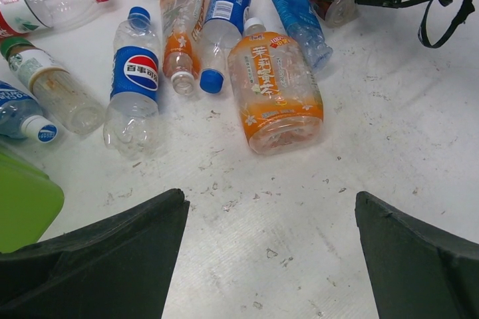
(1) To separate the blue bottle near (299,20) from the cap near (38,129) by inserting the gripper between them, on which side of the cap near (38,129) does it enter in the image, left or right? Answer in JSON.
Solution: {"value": "right"}
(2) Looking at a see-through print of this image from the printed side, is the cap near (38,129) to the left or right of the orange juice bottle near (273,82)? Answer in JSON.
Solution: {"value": "left"}
